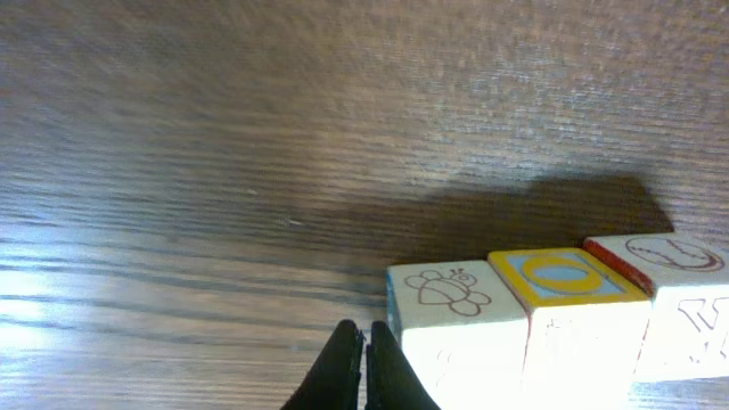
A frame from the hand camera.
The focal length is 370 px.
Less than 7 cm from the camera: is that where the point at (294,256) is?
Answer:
No.
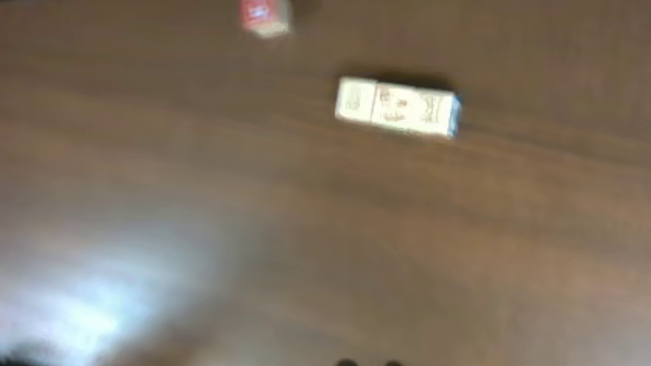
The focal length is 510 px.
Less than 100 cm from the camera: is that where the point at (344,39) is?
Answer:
Yes.
